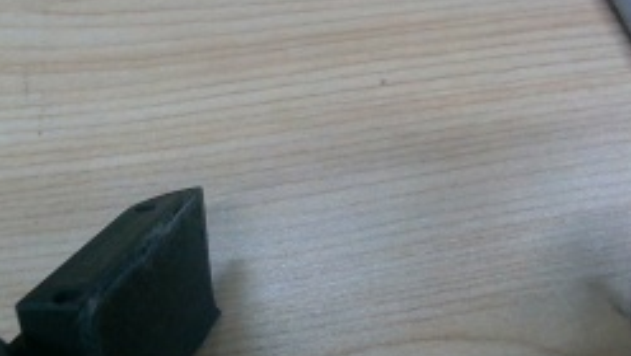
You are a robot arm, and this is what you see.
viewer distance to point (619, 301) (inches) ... 3.8
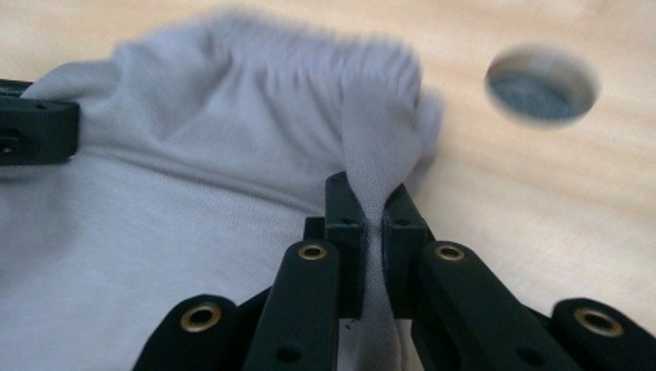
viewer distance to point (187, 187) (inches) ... 6.1
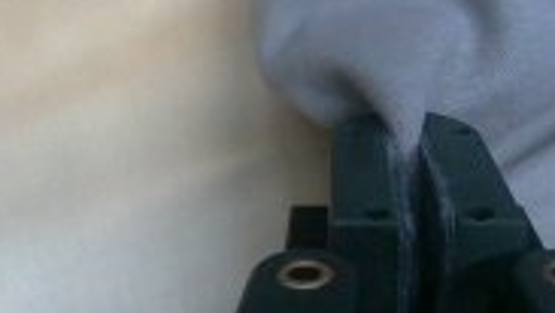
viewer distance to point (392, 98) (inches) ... 4.3
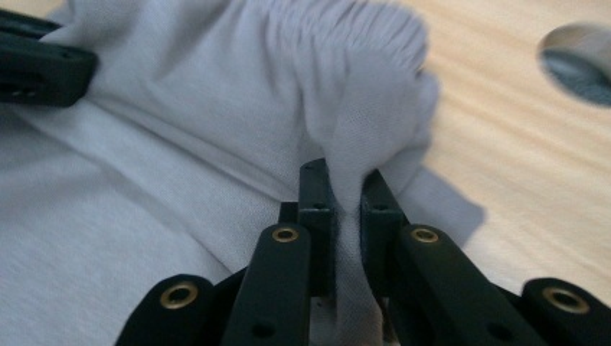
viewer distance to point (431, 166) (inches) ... 4.7
